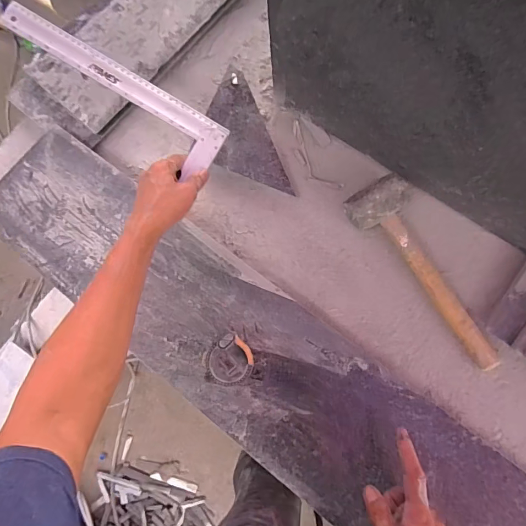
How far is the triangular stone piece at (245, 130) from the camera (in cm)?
68.2
